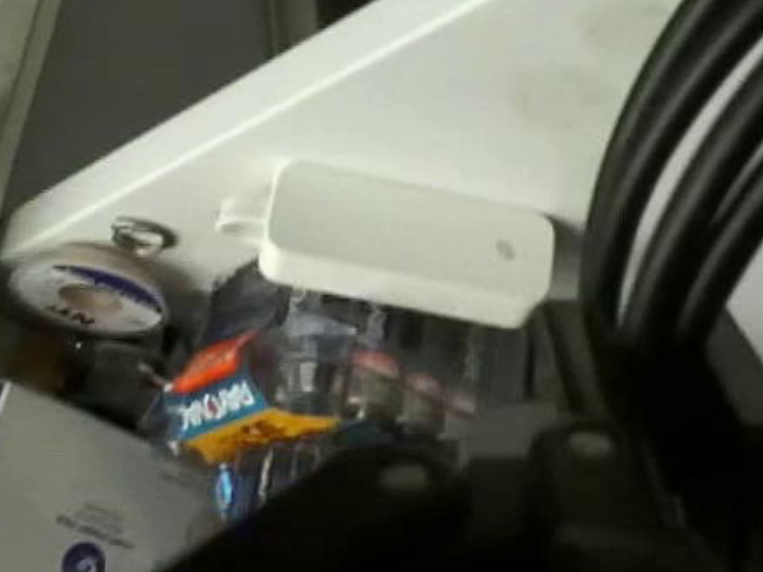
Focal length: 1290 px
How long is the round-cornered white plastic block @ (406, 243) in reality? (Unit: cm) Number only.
8.2
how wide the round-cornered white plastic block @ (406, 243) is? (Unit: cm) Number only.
3.1
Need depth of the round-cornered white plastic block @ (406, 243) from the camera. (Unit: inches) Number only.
12.1
